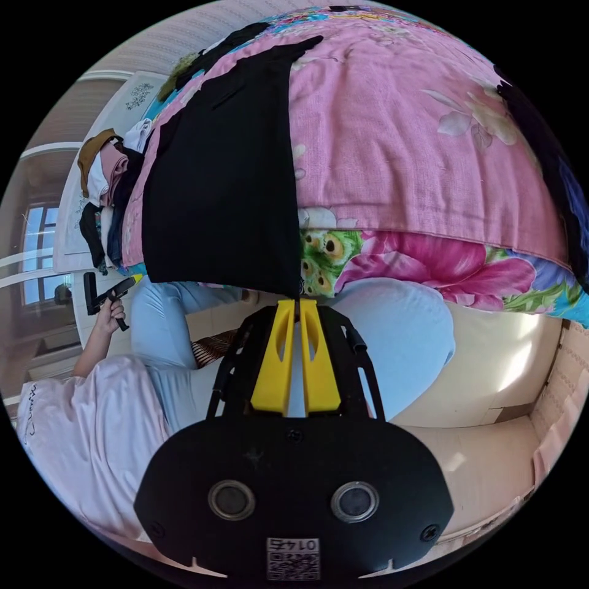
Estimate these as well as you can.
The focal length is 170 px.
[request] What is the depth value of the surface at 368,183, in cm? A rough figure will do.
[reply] 12 centimetres.
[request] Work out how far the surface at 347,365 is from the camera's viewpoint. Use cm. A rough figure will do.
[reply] 7 centimetres.
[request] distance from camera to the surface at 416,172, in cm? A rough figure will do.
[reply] 9 centimetres.
